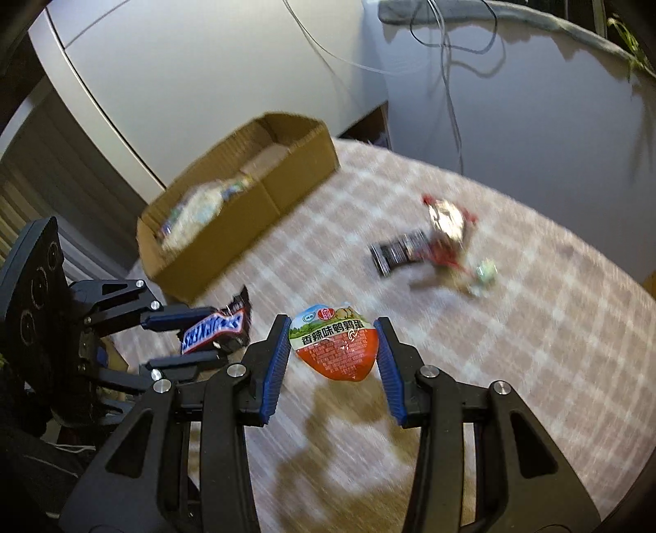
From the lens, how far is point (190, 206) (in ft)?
0.92

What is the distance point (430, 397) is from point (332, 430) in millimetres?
120

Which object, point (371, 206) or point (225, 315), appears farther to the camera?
point (371, 206)

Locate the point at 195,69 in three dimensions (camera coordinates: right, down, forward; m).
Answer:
(-0.222, -0.314, 0.286)

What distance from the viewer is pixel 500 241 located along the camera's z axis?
18.9 cm

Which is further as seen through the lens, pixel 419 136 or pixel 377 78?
pixel 419 136

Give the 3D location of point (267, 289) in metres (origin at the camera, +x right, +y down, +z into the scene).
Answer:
(-0.059, 0.028, 0.236)

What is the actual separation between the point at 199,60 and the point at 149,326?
0.41 meters

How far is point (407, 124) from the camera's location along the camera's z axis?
2.198ft

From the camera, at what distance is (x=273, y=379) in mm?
80

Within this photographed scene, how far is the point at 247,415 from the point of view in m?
0.07

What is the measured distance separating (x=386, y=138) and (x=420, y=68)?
0.30 metres

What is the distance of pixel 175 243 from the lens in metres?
0.26

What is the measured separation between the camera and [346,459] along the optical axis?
0.14m

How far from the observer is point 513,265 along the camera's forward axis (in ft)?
0.57

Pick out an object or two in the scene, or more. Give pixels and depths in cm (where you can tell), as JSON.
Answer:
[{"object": "small green candy", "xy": [486, 272], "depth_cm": 17.5}, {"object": "cloth", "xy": [533, 328], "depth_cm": 14.3}, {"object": "orange quail-egg packet", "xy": [334, 349], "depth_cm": 10.6}, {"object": "cardboard box", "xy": [287, 180], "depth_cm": 25.8}, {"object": "dark packet", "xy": [396, 254], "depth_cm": 20.7}, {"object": "red-and-clear wrapped snack", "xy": [445, 229]}]

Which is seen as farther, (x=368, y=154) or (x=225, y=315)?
(x=368, y=154)

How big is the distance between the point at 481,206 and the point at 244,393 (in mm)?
248
